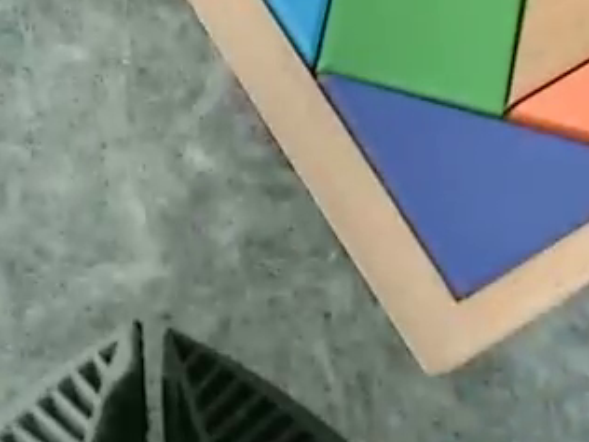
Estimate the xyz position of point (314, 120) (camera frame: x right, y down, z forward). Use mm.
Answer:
(4, -19, 161)

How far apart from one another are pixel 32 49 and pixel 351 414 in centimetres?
8.9

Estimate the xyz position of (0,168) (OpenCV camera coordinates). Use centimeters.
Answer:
(-5.3, -1.0, 15.0)

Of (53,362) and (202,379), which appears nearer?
(202,379)

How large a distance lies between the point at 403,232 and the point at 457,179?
0.048 ft

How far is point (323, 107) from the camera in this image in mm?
162

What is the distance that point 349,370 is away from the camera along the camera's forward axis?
153 millimetres

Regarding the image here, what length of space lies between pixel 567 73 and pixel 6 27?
0.353 ft

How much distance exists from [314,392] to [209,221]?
36 millimetres

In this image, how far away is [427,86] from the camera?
6.53 inches

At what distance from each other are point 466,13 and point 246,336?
0.076 meters

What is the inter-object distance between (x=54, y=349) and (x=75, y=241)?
2.0cm

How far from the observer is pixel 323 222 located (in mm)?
158

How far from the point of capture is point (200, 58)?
0.525 feet

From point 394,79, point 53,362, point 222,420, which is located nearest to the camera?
point 222,420

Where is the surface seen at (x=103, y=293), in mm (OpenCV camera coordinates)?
(-34, 13, 149)

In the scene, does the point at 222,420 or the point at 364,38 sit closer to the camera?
the point at 222,420

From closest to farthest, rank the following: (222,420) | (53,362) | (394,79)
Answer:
(222,420)
(53,362)
(394,79)

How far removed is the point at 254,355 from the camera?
5.98 inches

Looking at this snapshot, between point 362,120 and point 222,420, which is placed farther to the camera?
point 362,120

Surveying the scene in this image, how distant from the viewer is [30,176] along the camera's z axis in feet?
0.495

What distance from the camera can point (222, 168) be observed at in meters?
0.157

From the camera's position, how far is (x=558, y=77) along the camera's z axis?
0.560 ft
